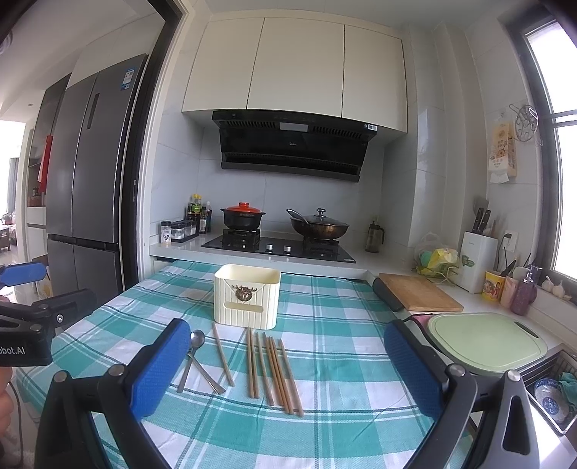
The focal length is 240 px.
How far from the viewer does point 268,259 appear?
1002 mm

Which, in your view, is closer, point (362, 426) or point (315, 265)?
point (362, 426)

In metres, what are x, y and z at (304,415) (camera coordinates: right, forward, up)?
(0.027, 0.290, -0.284)

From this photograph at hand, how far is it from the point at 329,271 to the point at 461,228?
66.7 cm

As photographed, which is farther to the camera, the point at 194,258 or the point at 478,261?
the point at 194,258

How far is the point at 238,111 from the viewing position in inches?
43.61

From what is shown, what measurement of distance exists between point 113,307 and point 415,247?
1.257 m

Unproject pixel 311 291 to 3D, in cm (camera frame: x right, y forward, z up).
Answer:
(8.5, 84.1, -20.8)

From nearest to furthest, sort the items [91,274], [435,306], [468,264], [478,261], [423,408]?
[423,408]
[435,306]
[478,261]
[468,264]
[91,274]

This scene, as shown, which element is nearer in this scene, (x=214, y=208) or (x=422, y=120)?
(x=422, y=120)

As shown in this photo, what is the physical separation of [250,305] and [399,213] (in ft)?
3.289

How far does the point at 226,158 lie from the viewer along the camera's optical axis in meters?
1.408

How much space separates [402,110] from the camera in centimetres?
107.7

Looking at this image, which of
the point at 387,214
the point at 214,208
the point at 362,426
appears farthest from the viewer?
the point at 214,208

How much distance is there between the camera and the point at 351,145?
1.295 metres

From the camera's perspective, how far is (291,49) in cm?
103.9

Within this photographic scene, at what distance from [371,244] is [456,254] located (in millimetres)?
644

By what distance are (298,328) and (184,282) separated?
458 millimetres

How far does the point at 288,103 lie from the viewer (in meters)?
1.090

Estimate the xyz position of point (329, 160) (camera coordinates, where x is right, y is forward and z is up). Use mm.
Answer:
(249, 1367, 453)

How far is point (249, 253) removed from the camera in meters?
1.065

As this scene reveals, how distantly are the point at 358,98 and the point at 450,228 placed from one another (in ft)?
2.702

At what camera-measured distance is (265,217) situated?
1.553 metres
